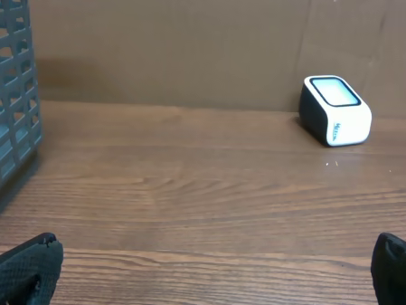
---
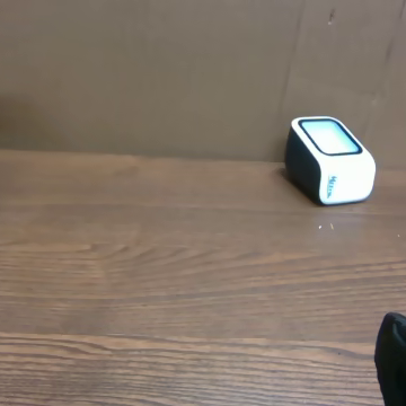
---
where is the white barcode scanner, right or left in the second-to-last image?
right
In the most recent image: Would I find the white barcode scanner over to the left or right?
right
